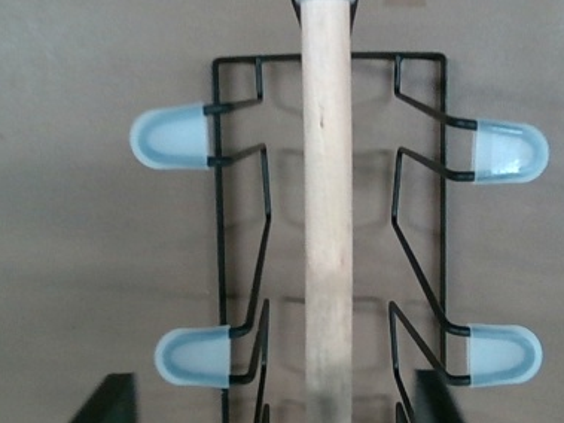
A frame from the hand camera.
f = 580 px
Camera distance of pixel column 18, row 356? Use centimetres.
36.7 cm

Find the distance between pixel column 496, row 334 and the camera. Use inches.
7.4 in

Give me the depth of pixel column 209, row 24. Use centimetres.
32.6 cm

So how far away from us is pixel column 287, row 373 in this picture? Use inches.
13.8 in

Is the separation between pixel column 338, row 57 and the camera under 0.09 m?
no

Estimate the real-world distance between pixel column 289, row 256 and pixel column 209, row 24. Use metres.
0.142 m

